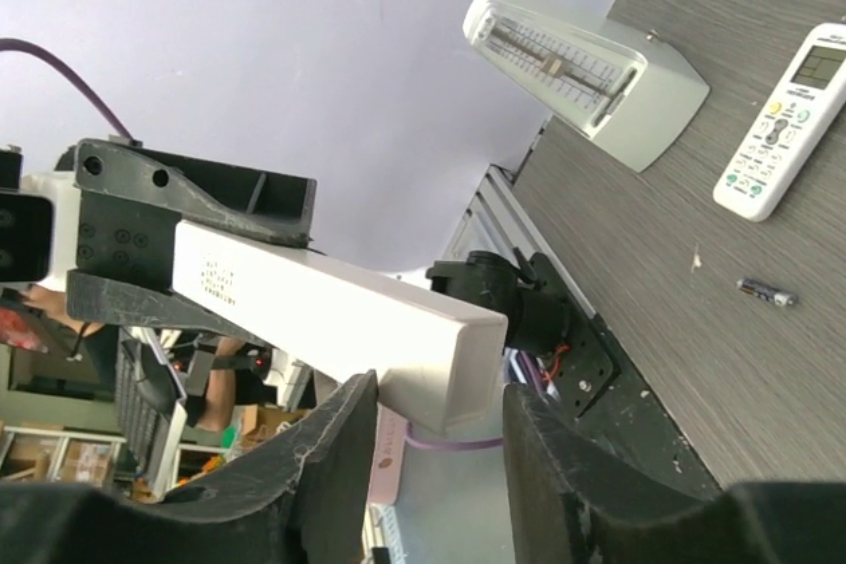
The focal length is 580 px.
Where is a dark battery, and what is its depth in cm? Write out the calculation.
Position in the image: (756, 288)
Edge pixels: (737, 282), (794, 303)
Size in the image = √((794 - 737)² + (303 - 282)²) = 61 px
Real size ≈ 4.1 cm
Distance = focal length · real size / size in the image = 580 · 4.1 / 61 = 39.0 cm
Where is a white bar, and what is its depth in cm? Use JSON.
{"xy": [357, 322], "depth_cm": 15.6}
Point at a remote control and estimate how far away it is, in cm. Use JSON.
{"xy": [838, 50], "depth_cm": 36.8}
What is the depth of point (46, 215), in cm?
26.3
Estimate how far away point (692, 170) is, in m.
0.49
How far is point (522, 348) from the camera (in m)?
0.57
